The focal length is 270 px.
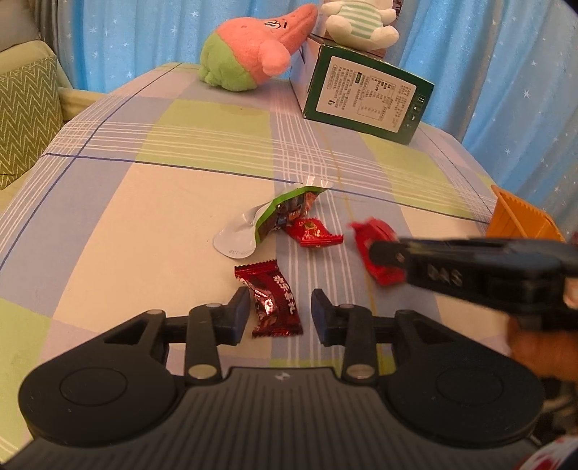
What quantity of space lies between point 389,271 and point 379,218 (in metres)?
0.082

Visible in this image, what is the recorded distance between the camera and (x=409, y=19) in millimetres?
458

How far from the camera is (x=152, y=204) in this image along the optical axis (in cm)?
21.2

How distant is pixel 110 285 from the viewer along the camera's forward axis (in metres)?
0.155

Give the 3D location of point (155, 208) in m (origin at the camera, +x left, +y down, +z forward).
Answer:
(0.107, -0.017, 0.210)

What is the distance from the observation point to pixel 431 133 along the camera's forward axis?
0.569 m

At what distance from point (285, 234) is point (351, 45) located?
338 mm

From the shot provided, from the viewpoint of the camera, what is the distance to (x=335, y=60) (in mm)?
335

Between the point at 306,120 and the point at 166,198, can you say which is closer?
the point at 166,198

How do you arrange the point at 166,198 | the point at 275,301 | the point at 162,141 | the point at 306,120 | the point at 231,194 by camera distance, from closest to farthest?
the point at 275,301 < the point at 166,198 < the point at 231,194 < the point at 162,141 < the point at 306,120

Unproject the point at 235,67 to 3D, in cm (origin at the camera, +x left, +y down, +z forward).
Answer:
(7.6, -26.2, 37.9)

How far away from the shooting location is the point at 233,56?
368mm

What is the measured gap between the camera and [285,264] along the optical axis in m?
0.203

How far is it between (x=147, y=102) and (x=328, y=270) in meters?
0.357

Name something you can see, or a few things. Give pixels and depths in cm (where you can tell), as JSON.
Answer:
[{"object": "green box", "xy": [365, 94], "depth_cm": 37.4}, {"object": "pink-green plush", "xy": [249, 50], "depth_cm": 36.4}, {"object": "dark red candy", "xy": [271, 296], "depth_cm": 16.0}, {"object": "orange tray", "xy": [520, 220]}, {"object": "small red candy", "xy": [312, 233], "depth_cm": 20.7}, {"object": "green snack bag", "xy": [285, 213], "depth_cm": 20.7}]

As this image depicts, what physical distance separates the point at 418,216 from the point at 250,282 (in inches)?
8.91

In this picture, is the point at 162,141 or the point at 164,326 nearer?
the point at 164,326

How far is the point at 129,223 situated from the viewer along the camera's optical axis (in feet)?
0.633
